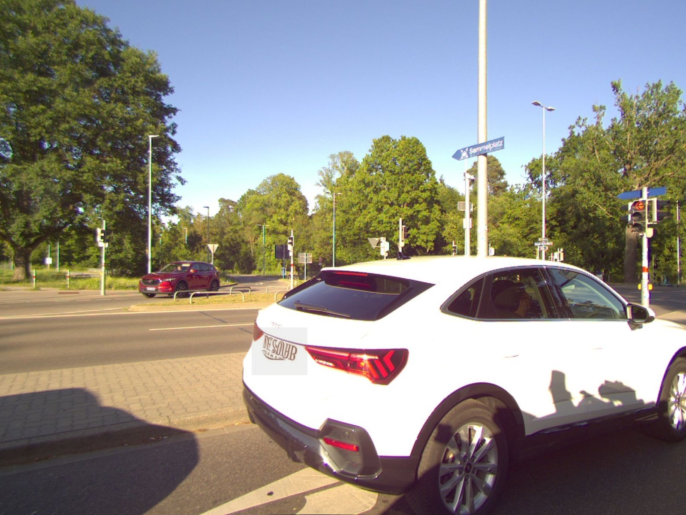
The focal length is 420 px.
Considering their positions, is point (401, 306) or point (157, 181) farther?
point (157, 181)

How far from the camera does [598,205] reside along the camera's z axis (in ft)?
134

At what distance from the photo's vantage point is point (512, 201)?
72.6m

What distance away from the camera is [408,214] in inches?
2725

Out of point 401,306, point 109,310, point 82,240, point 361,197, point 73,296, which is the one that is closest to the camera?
point 401,306

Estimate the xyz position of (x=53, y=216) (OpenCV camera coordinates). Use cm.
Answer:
(-2187, -297, 3087)

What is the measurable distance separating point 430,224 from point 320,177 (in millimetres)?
24962

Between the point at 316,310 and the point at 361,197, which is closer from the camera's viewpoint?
the point at 316,310

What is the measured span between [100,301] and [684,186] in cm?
4405

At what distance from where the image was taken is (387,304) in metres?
2.38

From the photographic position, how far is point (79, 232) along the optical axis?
3808cm

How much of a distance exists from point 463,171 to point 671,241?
157 feet

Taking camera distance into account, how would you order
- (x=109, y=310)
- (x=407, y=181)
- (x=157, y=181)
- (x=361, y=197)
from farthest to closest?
(x=361, y=197)
(x=407, y=181)
(x=157, y=181)
(x=109, y=310)

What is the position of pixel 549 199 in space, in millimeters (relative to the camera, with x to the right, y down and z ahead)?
(30985, -8425, 65398)

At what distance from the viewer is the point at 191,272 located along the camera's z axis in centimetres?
1857

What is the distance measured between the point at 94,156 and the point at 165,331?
81.9 feet

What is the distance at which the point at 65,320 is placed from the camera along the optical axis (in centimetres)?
950

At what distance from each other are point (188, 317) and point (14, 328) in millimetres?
3534

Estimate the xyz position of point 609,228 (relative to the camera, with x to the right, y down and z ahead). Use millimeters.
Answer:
(33279, -3410, 54841)

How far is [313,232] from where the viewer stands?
7738cm

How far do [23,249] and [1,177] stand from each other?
5602 millimetres

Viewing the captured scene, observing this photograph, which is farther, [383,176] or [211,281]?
[383,176]

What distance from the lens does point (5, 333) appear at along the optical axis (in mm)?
7663
